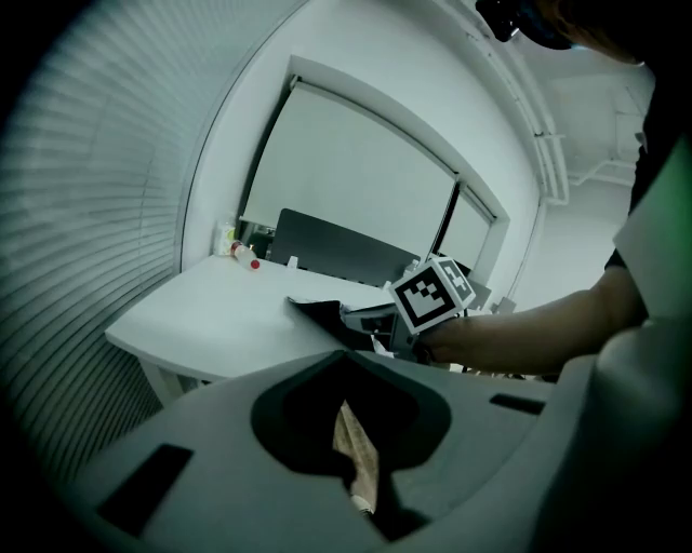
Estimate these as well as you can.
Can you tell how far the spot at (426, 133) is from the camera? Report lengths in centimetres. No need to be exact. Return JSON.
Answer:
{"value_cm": 75}
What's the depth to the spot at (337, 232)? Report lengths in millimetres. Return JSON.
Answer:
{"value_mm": 731}
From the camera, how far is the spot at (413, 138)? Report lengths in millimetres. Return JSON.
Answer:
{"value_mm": 825}
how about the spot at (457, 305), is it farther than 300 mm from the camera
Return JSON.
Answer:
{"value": false}
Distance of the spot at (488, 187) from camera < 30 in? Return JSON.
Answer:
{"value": false}
